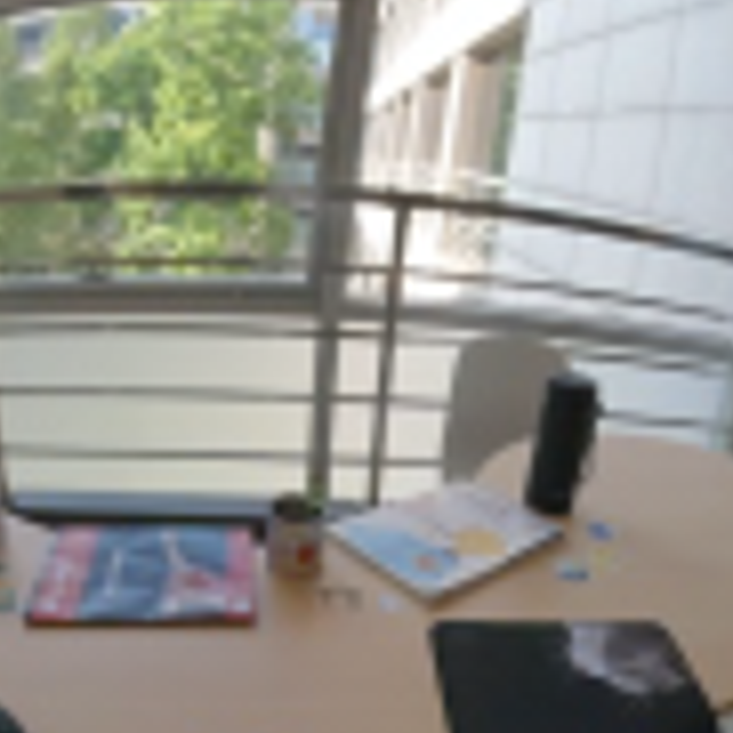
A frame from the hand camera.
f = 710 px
estimated depth of the colourful magazine near [132, 575]: 3 feet
estimated depth of the dark bottle near [559, 438]: 3 feet
estimated depth of the railing near [269, 302]: 7 feet
estimated depth of pixel [350, 390]: 7 feet
